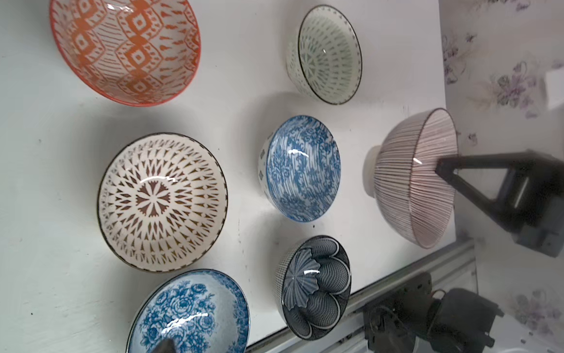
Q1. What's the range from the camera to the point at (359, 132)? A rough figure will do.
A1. ~535 millimetres.

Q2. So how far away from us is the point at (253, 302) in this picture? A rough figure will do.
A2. ~409 millimetres.

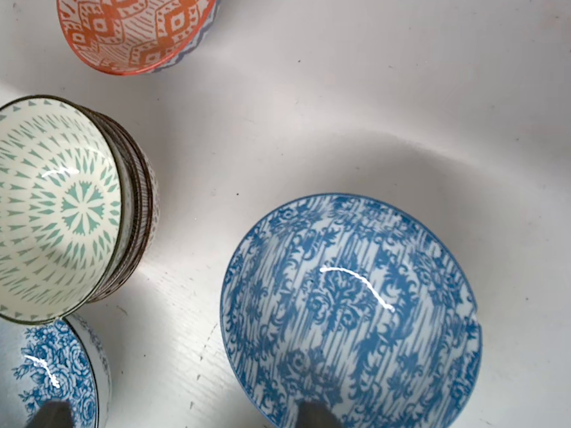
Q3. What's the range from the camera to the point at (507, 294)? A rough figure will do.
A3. ~271 millimetres.

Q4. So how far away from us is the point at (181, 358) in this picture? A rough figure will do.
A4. ~297 millimetres.

